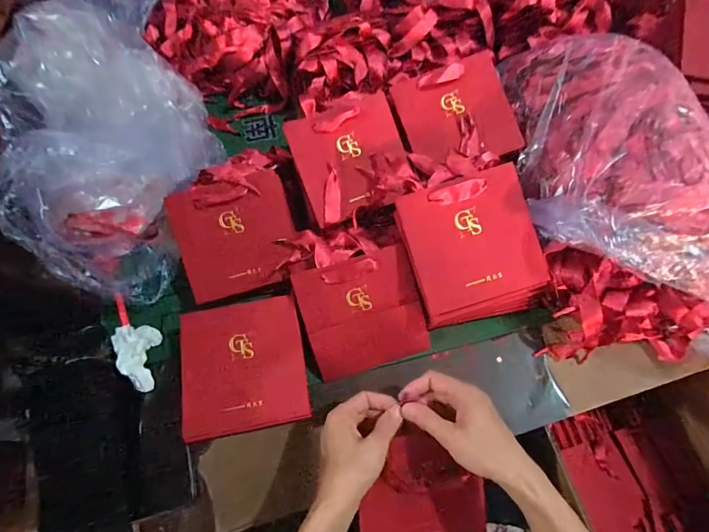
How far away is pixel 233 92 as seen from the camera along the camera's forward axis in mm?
652

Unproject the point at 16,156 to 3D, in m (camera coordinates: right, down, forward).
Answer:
(-0.375, -0.121, 0.425)

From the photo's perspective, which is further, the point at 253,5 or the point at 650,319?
the point at 253,5

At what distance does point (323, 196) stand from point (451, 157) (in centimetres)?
16.4

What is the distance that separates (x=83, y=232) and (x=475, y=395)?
54.8cm

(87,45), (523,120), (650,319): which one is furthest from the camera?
(523,120)

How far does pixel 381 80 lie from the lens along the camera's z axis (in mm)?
580

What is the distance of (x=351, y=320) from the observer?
461mm

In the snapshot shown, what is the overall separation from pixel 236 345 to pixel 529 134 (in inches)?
18.11

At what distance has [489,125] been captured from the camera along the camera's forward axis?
1.713ft

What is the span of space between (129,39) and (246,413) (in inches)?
19.68

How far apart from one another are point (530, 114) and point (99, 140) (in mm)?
550

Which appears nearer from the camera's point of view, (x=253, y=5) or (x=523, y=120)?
(x=523, y=120)

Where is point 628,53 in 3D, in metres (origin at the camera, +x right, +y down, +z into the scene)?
(0.327, -0.254, 0.458)

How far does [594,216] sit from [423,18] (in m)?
0.387

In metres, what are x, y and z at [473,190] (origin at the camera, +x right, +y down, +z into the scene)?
(0.133, -0.085, 0.430)

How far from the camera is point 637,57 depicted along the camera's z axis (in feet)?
1.499

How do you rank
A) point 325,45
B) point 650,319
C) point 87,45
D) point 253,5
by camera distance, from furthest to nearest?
1. point 253,5
2. point 325,45
3. point 650,319
4. point 87,45

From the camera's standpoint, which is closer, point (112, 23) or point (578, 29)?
point (112, 23)

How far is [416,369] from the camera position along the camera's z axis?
0.481 meters

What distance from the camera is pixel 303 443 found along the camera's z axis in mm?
452

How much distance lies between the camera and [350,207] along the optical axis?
49.2 centimetres

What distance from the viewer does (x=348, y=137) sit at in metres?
0.494
